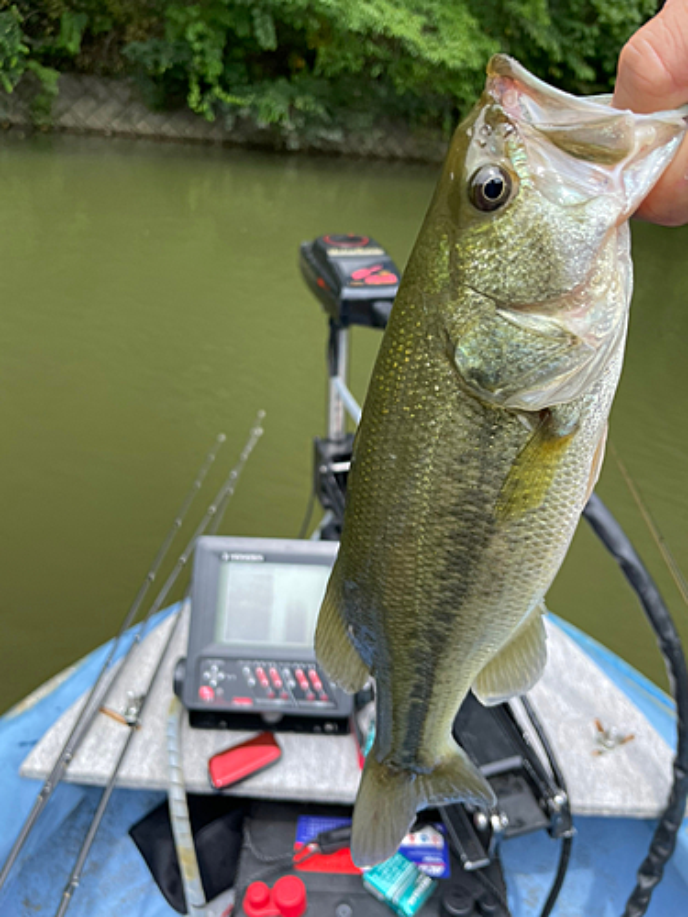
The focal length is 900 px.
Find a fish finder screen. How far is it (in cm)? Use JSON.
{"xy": [270, 604], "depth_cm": 106.1}
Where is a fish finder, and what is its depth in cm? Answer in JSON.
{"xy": [259, 637], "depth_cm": 104.8}
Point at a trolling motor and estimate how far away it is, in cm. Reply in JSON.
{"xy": [344, 303], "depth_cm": 112.5}
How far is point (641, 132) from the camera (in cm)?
62.5
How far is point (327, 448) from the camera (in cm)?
132.7
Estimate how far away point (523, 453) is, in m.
0.666
